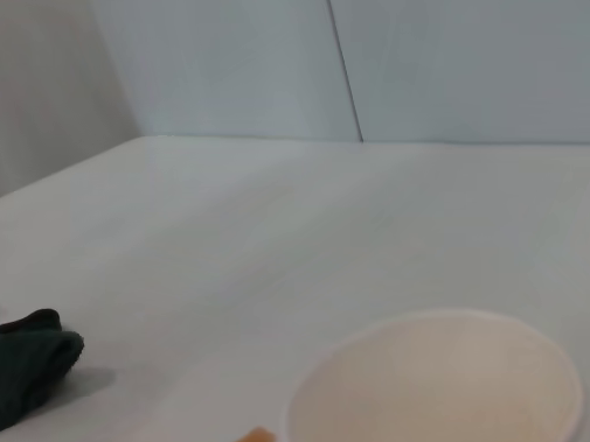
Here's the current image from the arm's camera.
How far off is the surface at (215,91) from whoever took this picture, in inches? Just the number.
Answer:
29.8
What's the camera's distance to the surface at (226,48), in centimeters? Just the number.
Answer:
71.1
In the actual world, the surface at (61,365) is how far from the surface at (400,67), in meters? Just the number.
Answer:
0.348
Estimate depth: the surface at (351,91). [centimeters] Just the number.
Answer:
61.3
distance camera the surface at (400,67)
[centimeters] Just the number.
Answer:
56.3
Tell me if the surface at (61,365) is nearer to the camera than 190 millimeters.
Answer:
no
